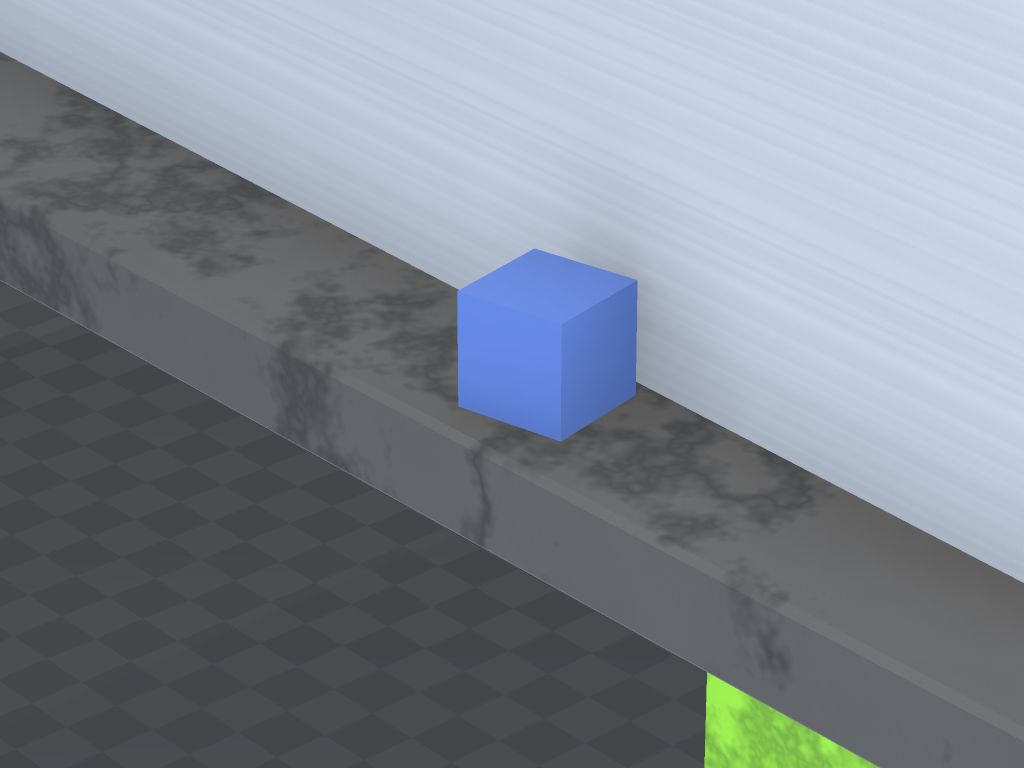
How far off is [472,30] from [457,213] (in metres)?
0.055

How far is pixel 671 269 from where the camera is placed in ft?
2.858

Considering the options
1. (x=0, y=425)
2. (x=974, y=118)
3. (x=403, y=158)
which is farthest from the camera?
(x=0, y=425)

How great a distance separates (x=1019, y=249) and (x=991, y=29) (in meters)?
0.050

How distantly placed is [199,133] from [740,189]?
0.793 feet

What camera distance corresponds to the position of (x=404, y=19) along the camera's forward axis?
3.053 feet

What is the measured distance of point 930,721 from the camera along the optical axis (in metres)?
0.766

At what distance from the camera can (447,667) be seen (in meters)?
2.225

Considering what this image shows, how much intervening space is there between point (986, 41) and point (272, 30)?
28.2cm

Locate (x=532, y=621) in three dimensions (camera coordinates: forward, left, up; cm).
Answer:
(227.7, -1.4, -15.7)

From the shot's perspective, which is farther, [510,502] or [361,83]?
[361,83]

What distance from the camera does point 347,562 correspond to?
7.704 feet

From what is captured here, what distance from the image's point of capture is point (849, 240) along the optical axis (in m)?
0.815

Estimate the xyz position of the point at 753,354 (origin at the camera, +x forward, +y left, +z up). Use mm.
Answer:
(856, -60, 7)

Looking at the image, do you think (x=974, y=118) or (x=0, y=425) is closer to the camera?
(x=974, y=118)

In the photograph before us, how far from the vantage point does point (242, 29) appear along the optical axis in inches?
39.16

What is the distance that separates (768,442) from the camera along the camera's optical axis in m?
0.861

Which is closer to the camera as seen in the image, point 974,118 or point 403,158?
point 974,118

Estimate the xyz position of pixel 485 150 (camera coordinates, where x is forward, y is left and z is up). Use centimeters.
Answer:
(91.9, 0.7, 6.2)

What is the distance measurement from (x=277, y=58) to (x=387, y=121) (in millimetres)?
51

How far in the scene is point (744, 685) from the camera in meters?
0.812

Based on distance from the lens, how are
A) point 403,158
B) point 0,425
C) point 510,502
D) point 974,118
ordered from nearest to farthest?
point 974,118
point 510,502
point 403,158
point 0,425

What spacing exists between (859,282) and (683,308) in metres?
0.068
